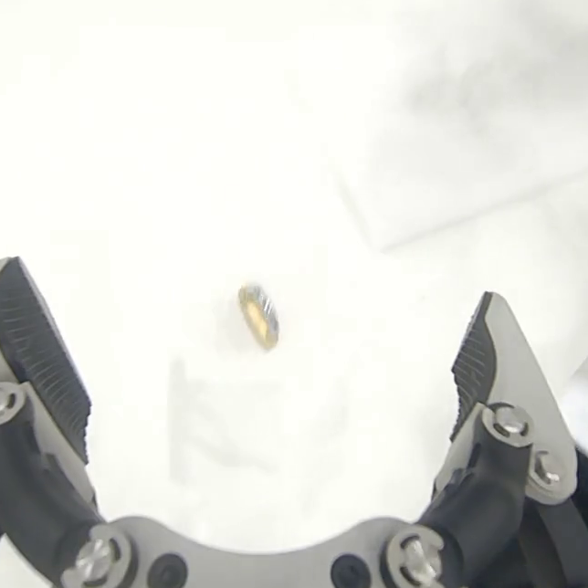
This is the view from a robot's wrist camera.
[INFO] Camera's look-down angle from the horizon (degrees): 75 degrees
